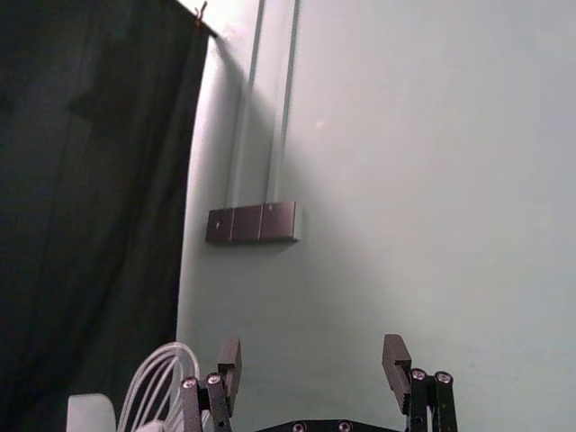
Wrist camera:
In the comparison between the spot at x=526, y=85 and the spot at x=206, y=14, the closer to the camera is the spot at x=526, y=85.
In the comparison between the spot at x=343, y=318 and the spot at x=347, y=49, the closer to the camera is the spot at x=343, y=318.
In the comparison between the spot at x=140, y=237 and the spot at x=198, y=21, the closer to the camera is the spot at x=140, y=237.
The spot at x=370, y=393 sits 676 mm from the camera.
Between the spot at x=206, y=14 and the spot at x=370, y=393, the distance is 1312 mm.
